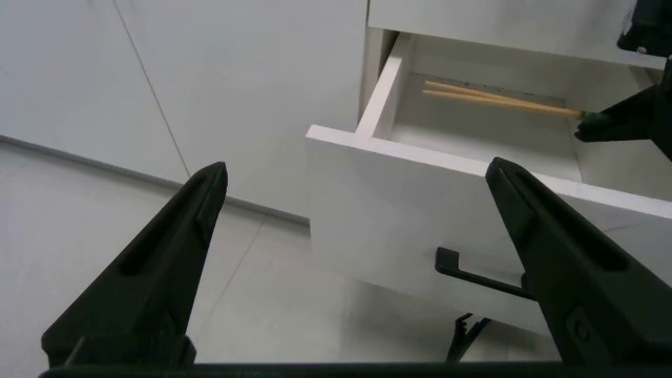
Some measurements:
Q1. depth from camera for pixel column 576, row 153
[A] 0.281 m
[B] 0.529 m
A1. B

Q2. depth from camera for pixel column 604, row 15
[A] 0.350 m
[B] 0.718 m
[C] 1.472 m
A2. A

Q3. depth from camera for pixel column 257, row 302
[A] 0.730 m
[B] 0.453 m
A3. A

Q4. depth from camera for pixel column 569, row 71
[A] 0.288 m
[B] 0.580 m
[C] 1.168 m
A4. B

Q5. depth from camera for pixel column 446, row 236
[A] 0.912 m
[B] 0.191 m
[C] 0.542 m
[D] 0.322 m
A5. D

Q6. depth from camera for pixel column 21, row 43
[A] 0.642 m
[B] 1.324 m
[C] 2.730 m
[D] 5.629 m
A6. A

